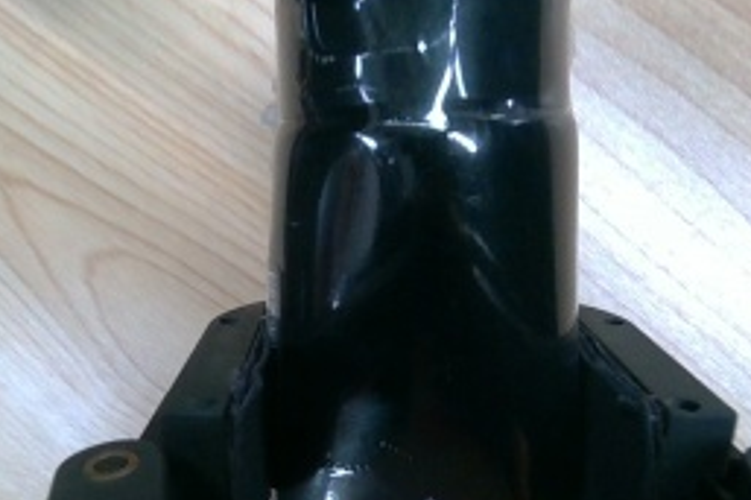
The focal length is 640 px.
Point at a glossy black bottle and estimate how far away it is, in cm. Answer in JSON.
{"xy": [425, 308], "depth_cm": 7.3}
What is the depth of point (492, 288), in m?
0.073
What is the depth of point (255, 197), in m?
0.138
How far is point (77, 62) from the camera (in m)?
0.142
